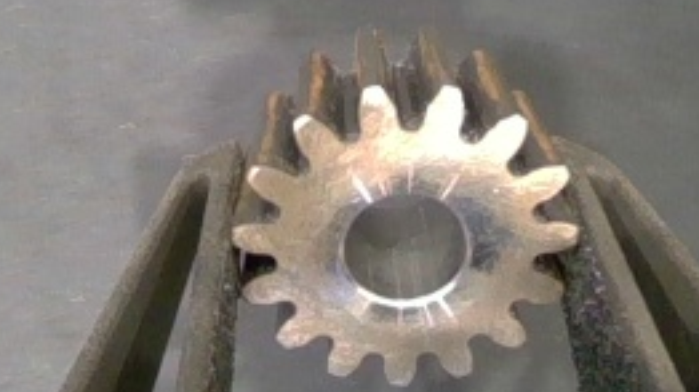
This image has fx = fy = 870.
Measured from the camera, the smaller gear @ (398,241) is 10.7 centimetres away.
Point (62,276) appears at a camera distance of 20.5 centimetres.
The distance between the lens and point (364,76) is 10.4 centimetres.
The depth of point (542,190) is 10.1 centimetres.
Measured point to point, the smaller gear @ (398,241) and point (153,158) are 10.5 centimetres apart.
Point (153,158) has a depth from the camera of 19.7 centimetres.
